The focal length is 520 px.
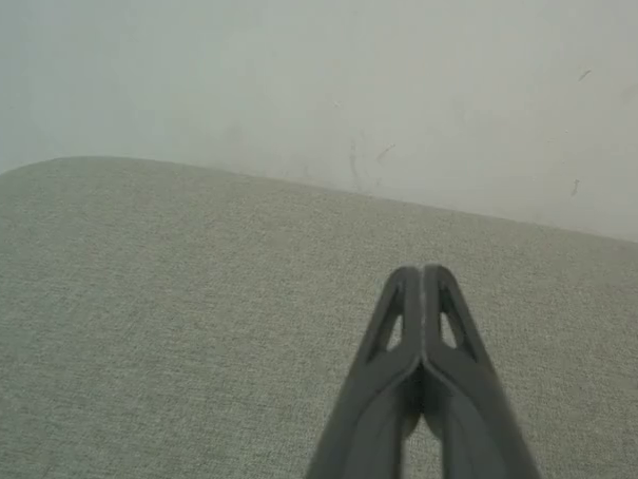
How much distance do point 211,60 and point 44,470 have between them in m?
0.488

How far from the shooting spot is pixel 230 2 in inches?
23.15

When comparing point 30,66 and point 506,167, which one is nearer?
point 506,167

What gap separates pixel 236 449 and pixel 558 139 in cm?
47.8

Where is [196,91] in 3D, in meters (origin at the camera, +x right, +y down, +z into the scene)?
(-0.139, -0.174, 0.655)

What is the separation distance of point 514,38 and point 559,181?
174 millimetres

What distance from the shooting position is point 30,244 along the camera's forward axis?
1.309 ft

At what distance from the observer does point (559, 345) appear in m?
0.290

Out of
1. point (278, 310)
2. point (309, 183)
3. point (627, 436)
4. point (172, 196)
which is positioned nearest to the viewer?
point (627, 436)

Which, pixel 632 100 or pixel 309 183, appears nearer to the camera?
pixel 632 100

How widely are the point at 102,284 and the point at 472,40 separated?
0.412 meters

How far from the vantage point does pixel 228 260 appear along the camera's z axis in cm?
37.2

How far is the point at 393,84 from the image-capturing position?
1.894ft

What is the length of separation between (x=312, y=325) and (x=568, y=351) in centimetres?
15.3

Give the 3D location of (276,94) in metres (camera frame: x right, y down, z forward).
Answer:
(-0.046, -0.168, 0.626)

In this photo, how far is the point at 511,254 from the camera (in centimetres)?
38.9

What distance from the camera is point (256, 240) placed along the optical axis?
0.396 metres

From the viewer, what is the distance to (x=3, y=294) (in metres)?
0.348

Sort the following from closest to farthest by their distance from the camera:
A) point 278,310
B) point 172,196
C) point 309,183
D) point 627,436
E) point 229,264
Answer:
point 627,436
point 278,310
point 229,264
point 172,196
point 309,183

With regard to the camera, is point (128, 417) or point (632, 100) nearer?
point (128, 417)

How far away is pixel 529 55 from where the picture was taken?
1.686ft

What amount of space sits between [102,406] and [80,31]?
0.529 metres

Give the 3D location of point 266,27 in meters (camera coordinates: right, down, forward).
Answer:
(-0.055, -0.230, 0.590)
